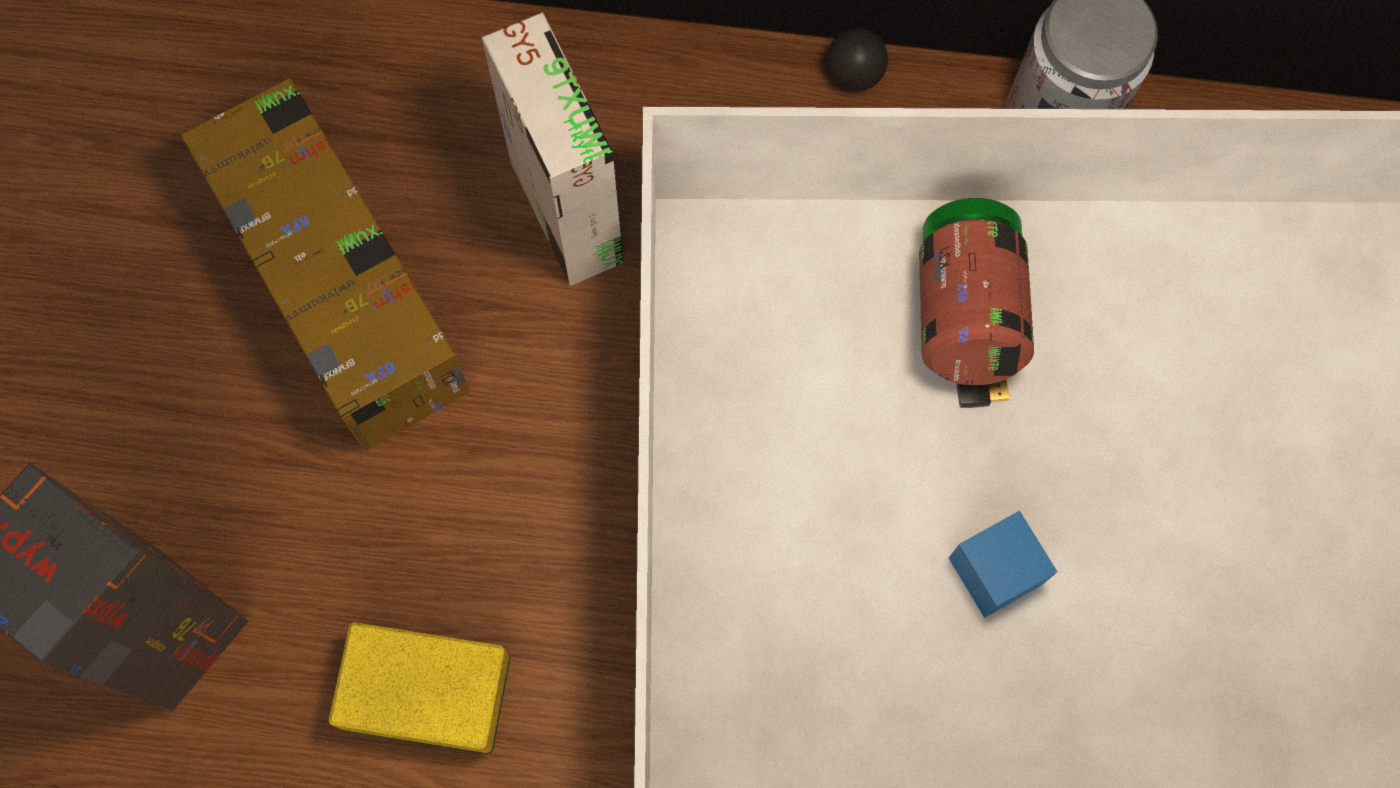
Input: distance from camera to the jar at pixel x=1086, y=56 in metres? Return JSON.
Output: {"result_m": 0.954}
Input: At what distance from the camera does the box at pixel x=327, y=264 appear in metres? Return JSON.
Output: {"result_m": 0.960}
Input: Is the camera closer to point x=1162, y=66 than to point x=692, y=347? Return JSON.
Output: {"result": false}
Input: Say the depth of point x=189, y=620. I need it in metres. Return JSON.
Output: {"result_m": 0.889}
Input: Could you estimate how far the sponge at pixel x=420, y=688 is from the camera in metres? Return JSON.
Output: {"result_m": 0.926}
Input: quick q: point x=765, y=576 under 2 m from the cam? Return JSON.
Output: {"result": true}
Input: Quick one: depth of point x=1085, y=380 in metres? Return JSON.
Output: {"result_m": 1.018}
